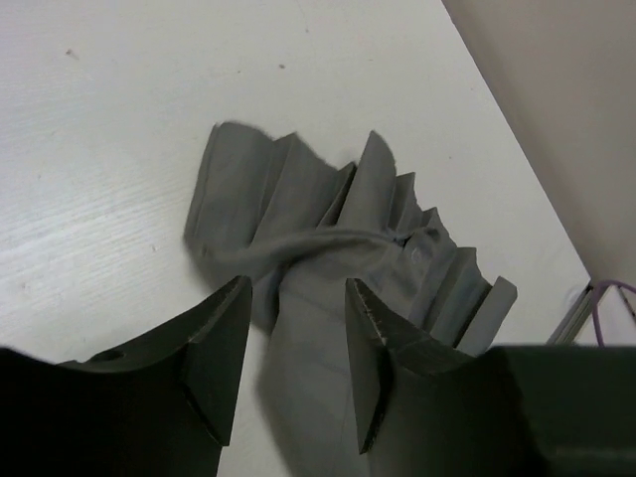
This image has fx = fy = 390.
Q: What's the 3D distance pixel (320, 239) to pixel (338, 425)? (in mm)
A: roughly 160 millimeters
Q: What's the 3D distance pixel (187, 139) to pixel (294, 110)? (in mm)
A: roughly 128 millimeters
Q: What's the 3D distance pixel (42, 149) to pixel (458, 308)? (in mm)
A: roughly 424 millimeters
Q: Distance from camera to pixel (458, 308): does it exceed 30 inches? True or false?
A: false
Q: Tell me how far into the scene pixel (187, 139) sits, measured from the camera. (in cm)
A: roughly 35.0 centimeters
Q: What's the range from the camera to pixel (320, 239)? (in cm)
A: roughly 35.2 centimeters
